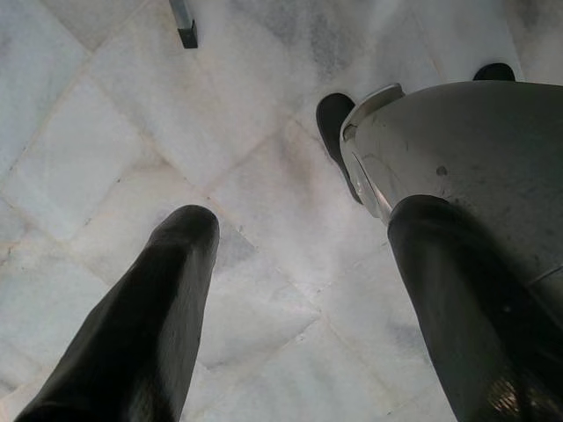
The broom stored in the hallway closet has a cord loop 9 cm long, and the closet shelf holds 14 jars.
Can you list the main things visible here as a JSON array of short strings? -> ["tiled floor", "two black gripper fingers", "large rounded grey object", "dark feet under the grey object", "thin grey leg with a dark tip"]
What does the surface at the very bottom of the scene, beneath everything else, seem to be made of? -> Marble or similar stone
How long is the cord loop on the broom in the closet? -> 9 cm
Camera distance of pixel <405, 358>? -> About 0.679 meters.
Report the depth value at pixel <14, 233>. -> The camera is 0.625 meters from pixel <14, 233>.
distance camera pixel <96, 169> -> Roughly 0.593 meters.
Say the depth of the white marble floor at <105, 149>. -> Roughly 0.584 meters from the viewpoint.
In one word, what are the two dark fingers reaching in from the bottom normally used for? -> Gripping
